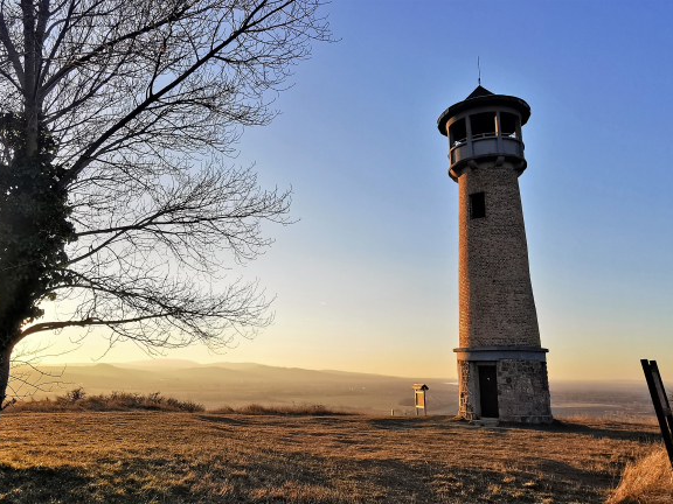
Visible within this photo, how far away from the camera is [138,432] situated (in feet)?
37.2

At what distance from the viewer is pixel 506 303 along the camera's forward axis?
18.0 meters

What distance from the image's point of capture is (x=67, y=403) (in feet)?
61.0

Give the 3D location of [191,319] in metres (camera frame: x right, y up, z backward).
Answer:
(-2.58, -1.20, -8.07)

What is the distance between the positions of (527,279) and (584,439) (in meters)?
6.89

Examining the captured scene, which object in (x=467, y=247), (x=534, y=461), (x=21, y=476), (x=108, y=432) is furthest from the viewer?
(x=467, y=247)

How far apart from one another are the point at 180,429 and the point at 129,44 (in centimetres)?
951

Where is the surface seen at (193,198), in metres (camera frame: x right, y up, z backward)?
(-2.80, 1.04, -8.88)

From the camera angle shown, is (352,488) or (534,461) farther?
(534,461)

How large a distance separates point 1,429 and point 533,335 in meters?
17.3

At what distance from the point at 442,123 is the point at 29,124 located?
60.3 feet

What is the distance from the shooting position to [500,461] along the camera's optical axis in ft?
30.6

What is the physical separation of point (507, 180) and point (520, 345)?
7.07 m

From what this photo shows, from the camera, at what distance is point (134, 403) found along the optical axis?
19.8 metres

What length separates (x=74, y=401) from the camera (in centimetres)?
1903

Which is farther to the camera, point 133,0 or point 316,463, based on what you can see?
point 316,463

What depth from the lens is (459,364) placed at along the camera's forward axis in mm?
18574

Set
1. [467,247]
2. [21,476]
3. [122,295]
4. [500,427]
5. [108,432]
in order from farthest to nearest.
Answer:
[467,247] → [500,427] → [108,432] → [122,295] → [21,476]

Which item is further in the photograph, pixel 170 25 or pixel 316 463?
pixel 316 463

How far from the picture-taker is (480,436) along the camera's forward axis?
43.9 ft

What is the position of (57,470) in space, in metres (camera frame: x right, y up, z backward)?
(-4.10, -3.24, -6.72)

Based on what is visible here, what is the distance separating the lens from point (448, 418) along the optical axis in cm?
1910

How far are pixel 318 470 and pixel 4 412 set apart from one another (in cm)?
1278
